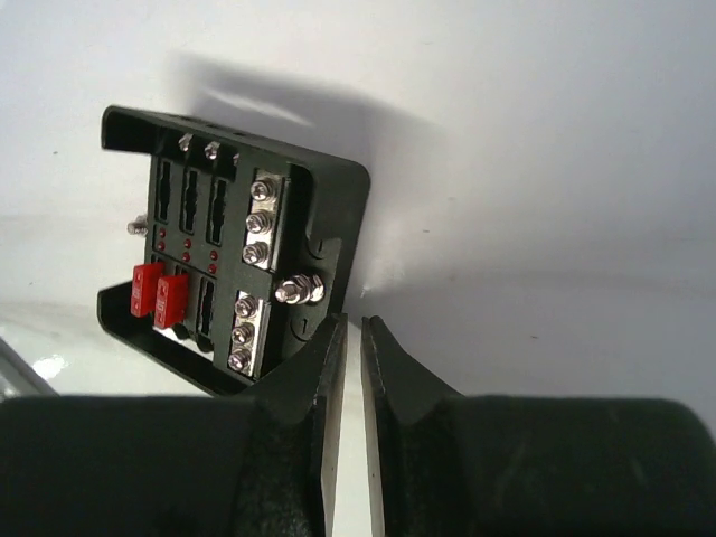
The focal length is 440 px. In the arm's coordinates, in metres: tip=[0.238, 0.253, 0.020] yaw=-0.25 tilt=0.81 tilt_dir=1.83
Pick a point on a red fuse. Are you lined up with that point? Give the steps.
Red fuse: at (145, 279)
Going straight down, the gripper lands at: (357, 317)
Gap right in the picture ≈ -0.067 m
Gap up in the picture ≈ 0.014 m
Picture right, in the arm's axes = (cos(yaw), sin(yaw)) = (cos(-0.25), sin(-0.25)) = (0.969, -0.247)
Picture up, in the arm's axes = (-sin(yaw), cos(yaw)) = (0.247, 0.969)
Move = gap right × picture right + gap up × picture up = -0.067 × (0.969, -0.247) + 0.014 × (0.247, 0.969) = (-0.061, 0.030) m
Target = tip + move = (0.238, 0.253) + (-0.061, 0.030) = (0.177, 0.283) m
Length of the move = √((-0.061)² + 0.030²) = 0.068 m
Lined up (within 0.02 m)? 0.068 ≥ 0.02, so no
